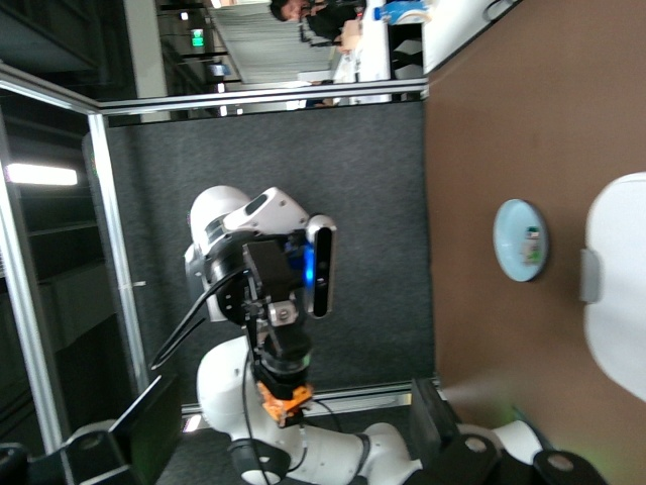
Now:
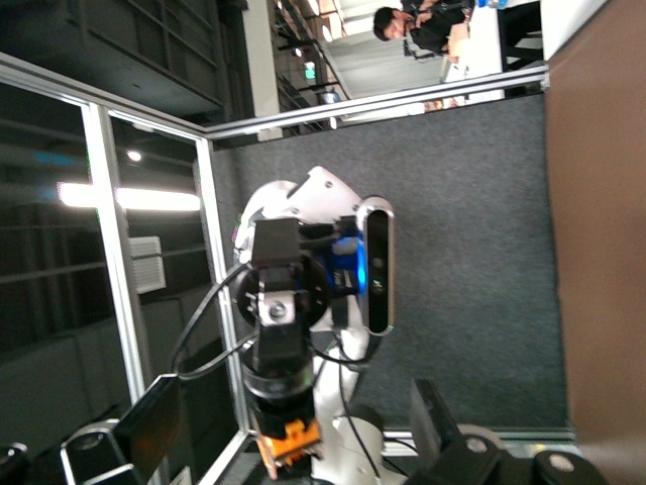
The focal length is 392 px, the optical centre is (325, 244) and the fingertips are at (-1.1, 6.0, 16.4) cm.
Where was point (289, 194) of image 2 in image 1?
[247, 209]
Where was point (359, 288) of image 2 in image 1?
[306, 283]
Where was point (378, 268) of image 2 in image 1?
[322, 269]
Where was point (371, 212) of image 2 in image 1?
[320, 229]
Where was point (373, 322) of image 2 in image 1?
[317, 309]
